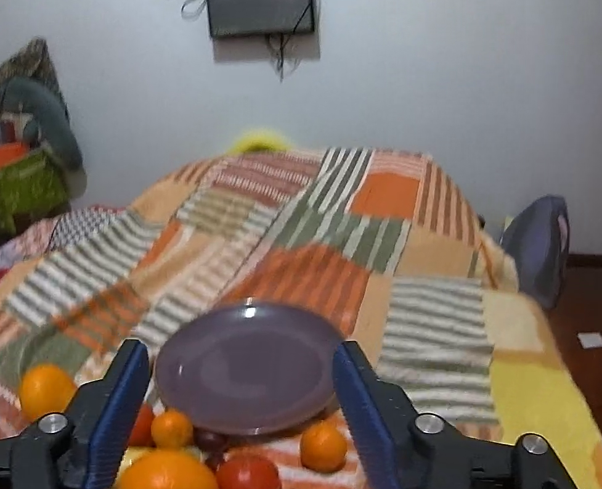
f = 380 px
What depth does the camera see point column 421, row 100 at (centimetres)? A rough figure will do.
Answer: 135
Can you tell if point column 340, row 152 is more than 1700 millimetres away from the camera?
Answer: No.
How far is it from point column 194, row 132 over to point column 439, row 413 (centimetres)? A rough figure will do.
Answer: 145
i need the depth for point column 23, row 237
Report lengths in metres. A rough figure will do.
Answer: 0.99
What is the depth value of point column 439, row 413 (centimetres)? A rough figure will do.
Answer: 31
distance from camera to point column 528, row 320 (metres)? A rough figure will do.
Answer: 0.43
